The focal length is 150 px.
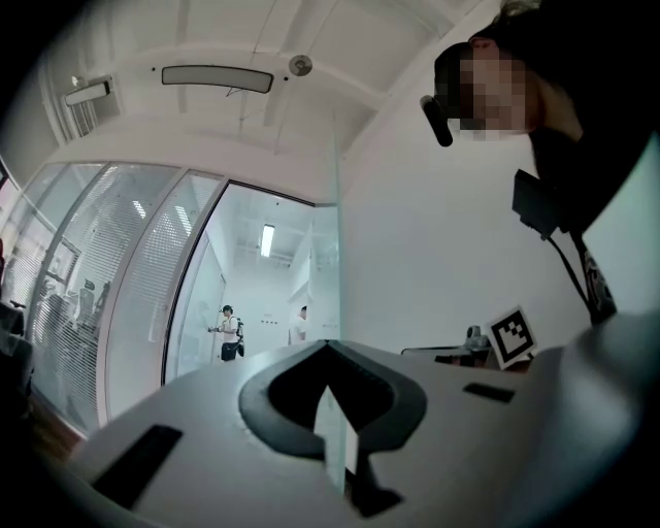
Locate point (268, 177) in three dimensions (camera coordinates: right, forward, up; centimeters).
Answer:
(-60.2, 136.5, 84.7)

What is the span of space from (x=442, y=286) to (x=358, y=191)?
1218 mm

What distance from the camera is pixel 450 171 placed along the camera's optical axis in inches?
23.17

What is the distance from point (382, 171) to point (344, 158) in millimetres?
1331

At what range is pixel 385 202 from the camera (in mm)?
1031

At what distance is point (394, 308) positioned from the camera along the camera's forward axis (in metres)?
0.76

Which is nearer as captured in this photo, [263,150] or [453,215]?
[453,215]

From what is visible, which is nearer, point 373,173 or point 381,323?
point 381,323

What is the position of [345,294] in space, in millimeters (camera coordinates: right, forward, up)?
(128, 1210, -245)

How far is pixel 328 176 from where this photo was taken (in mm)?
1793

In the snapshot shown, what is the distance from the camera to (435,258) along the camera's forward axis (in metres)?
0.61

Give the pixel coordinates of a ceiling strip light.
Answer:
[218, 77]

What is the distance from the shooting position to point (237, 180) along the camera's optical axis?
1.20 m

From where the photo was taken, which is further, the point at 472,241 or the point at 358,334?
the point at 358,334

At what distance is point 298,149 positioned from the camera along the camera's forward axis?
1819mm

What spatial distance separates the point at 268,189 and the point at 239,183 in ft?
0.90

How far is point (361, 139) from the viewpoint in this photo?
5.820 feet

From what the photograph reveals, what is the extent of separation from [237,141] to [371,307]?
2.24 meters
